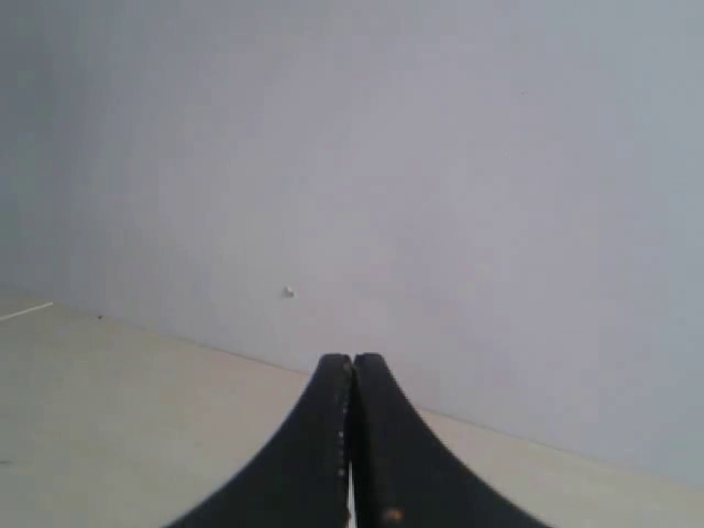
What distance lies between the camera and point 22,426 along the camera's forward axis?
2.017 feet

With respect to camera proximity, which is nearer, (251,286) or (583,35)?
(583,35)

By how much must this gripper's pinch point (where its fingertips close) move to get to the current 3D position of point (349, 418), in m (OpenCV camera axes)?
(0.000, -0.001, -0.024)

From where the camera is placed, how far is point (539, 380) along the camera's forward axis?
2.180 feet

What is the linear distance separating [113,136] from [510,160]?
64.0 centimetres

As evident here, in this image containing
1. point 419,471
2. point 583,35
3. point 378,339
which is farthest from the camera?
point 378,339

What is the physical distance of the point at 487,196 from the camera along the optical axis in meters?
0.645

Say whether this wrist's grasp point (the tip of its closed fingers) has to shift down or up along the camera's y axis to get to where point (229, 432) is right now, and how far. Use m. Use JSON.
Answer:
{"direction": "down", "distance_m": 0.191}

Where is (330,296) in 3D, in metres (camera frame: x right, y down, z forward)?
(-0.028, 0.078, 0.775)

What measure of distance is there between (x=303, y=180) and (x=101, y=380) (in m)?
0.378

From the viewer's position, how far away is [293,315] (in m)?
0.811

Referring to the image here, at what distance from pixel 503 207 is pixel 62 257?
81.3 centimetres

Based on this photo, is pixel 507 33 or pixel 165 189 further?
pixel 165 189

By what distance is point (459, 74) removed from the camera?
0.631m

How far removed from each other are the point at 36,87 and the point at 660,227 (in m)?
0.984

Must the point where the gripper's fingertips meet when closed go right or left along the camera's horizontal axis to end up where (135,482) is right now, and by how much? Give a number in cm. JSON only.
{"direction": "left", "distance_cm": 21.2}

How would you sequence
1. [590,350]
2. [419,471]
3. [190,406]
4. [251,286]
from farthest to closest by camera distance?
[251,286], [190,406], [590,350], [419,471]

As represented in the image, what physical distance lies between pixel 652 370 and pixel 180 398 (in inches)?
22.15

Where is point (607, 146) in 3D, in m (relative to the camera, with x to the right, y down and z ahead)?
(0.272, -0.101, 0.577)

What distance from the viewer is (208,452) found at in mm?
598

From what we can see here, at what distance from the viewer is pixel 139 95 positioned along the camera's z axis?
85.6 cm

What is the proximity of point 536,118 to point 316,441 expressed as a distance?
1.925 feet

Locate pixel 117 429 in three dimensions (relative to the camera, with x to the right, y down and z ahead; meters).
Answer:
(-0.266, 0.214, 0.625)

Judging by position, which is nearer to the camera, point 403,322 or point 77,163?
point 403,322

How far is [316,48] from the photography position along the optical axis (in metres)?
0.707

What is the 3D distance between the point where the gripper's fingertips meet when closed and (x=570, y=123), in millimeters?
549

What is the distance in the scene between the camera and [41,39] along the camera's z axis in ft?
3.039
